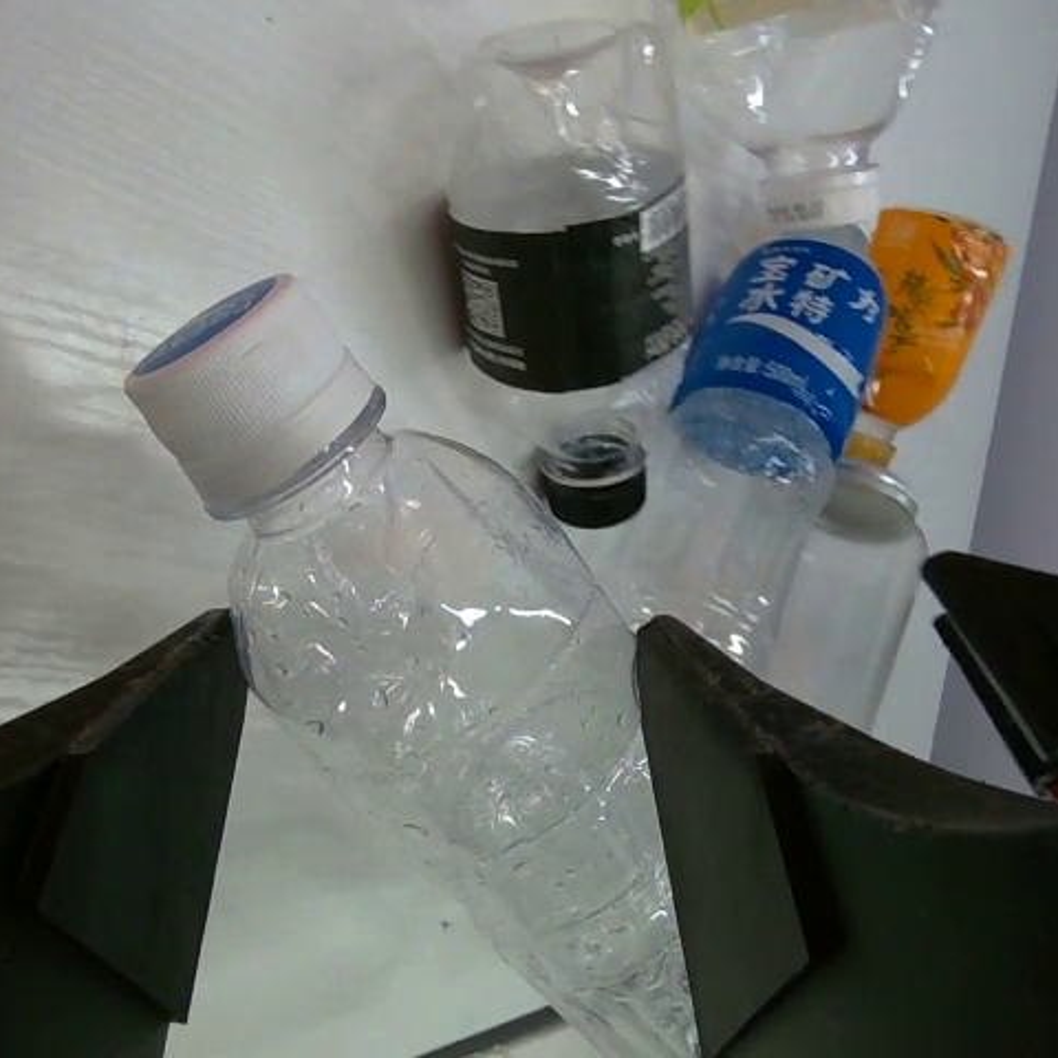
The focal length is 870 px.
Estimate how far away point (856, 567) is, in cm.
38.0
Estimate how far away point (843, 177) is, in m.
0.288
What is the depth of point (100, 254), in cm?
17.1
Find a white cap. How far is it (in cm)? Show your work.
Location: (838, 197)
Endpoints: (766, 204), (878, 196)
Span in pixels = sqrt((878 - 766)^2 + (204 - 196)^2) = 112 px
Physical span ≈ 3.7 cm
Distance from the camera = focal length * physical span / span in pixels = 870 * 3.7 / 112 = 28.7 cm
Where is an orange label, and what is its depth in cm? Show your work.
Location: (942, 263)
Endpoints: (884, 418), (952, 216)
Span in pixels = sqrt((952 - 884)^2 + (418 - 216)^2) = 213 px
Physical span ≈ 8.8 cm
Distance from the camera = focal length * physical span / span in pixels = 870 * 8.8 / 213 = 35.9 cm
